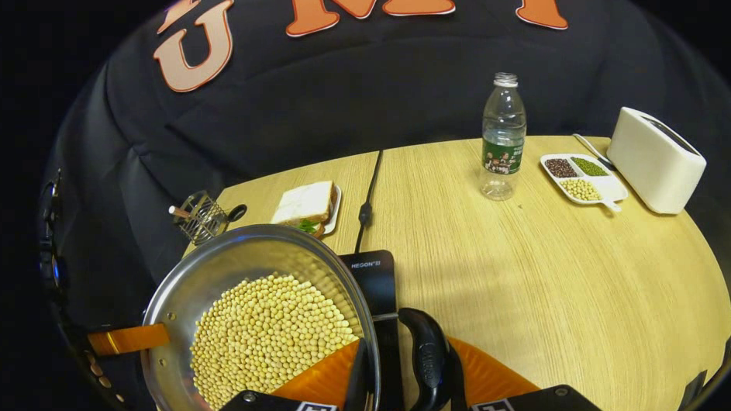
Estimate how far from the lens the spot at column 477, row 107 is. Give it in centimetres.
Approx. 52 cm
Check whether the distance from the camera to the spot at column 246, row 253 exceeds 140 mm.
Yes
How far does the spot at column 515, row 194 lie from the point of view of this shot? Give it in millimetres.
Approx. 362 mm
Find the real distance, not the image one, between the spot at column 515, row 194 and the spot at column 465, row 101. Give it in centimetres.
Approx. 31 cm
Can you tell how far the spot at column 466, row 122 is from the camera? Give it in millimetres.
Approx. 559 mm
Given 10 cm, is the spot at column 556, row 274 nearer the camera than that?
No
